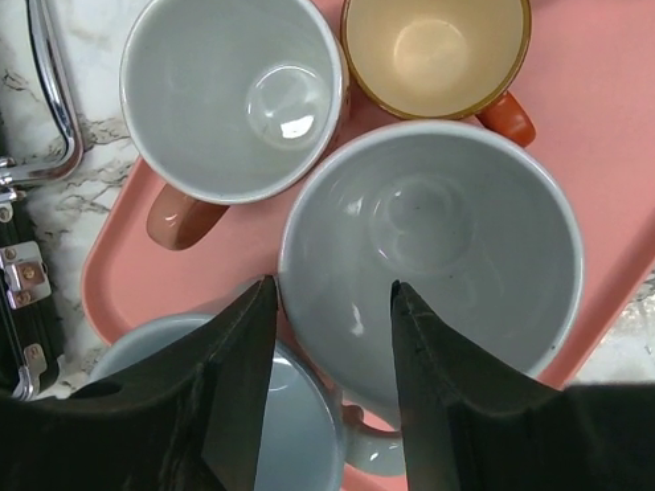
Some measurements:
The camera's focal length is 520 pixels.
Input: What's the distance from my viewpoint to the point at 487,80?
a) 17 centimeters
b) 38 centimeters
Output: a
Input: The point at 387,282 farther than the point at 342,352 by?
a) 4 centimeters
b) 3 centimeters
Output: b
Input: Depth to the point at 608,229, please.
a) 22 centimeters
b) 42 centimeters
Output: a
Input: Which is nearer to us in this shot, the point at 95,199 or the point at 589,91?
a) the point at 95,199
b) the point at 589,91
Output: b
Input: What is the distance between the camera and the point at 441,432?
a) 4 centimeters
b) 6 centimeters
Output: b
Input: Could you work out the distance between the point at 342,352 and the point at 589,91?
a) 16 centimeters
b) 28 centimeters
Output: a
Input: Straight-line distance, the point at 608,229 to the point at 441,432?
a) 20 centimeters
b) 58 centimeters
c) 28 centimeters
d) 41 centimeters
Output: a
